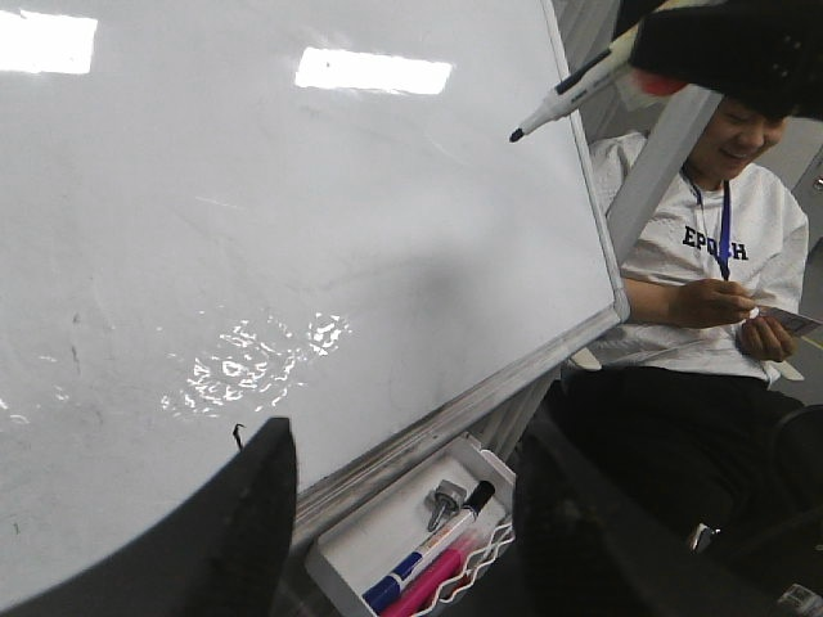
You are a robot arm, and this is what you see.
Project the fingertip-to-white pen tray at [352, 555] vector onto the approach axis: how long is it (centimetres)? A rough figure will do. around 27 cm
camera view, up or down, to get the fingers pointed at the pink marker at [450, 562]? down
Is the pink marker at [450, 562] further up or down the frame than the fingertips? down
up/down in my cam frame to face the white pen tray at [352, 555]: down
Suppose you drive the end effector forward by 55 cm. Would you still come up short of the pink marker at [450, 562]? nope
